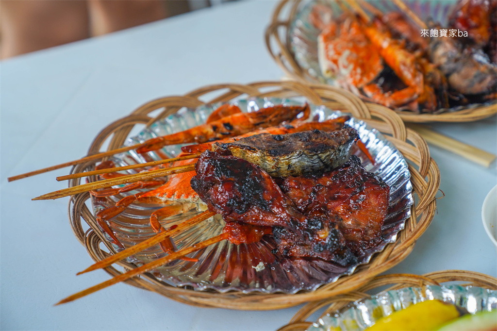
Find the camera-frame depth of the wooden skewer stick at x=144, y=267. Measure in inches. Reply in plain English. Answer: Approximately 12.4 inches.
